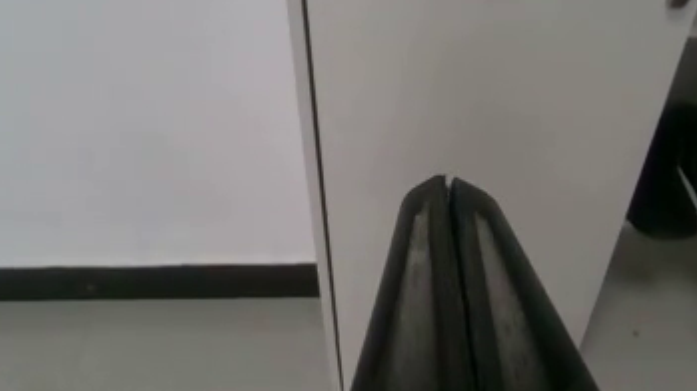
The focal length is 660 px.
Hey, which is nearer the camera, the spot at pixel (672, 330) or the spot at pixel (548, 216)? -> Comparing how far the spot at pixel (672, 330) and the spot at pixel (548, 216) are from the camera, the nearer is the spot at pixel (548, 216).
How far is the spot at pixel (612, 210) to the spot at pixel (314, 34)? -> distance from the spot at pixel (612, 210) to the spot at pixel (314, 34) is roughly 26.6 cm
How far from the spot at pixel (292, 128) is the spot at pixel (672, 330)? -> Straight-line distance, the spot at pixel (672, 330) to the spot at pixel (292, 128): 51.1 cm.
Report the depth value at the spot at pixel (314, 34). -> Seen from the camera, the spot at pixel (314, 34) lies at a depth of 39.5 cm.
